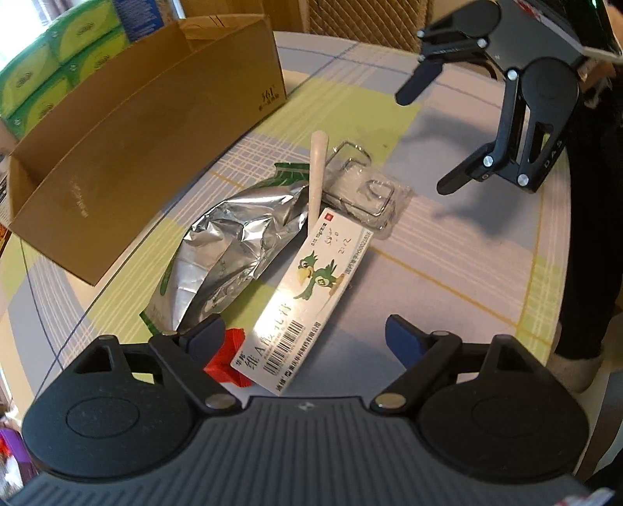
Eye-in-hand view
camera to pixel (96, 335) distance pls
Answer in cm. 22.2 centimeters
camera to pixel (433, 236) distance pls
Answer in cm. 23.0 centimeters
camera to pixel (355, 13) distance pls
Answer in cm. 68.2 centimeters
